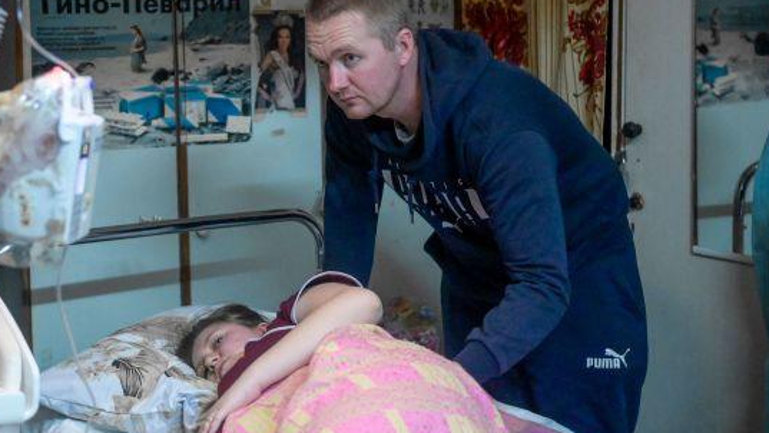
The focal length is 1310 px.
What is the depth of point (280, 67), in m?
3.637
